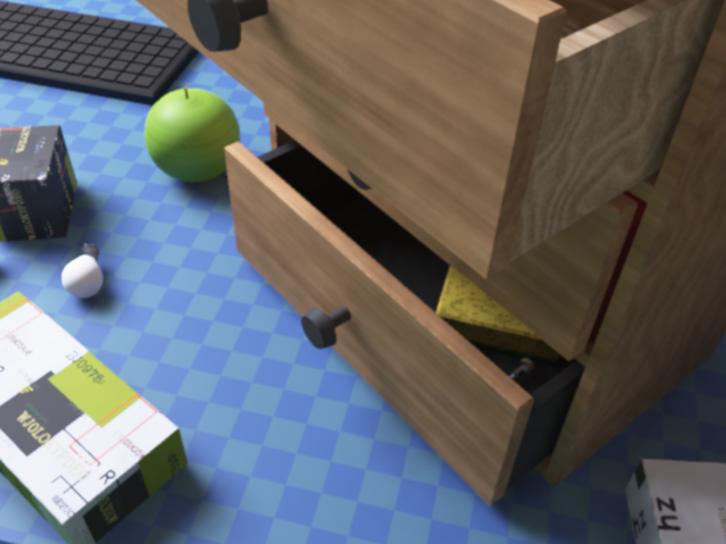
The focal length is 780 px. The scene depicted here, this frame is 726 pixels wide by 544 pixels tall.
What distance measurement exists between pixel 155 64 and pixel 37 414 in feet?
1.457

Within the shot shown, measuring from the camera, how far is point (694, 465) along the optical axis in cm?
46.0

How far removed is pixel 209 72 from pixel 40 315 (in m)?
0.385

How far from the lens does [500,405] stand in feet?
1.339

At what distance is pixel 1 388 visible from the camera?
1.576ft

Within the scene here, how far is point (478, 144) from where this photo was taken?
25.4 centimetres

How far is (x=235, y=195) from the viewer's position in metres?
0.568

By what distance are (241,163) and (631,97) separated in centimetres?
31.0

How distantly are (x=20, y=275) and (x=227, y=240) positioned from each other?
0.533ft

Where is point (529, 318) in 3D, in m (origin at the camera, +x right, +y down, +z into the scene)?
(0.088, 0.025, 0.413)

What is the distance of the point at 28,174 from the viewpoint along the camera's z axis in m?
0.595

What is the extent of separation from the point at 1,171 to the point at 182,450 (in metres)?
0.278

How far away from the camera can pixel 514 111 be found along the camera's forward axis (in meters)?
0.235

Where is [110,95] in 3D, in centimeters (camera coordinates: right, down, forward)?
(-25.2, -17.6, 77.5)

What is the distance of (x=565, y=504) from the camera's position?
18.94 inches

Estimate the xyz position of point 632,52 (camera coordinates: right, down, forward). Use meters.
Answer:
(0.089, -0.073, 0.261)

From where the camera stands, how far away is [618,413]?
485 mm
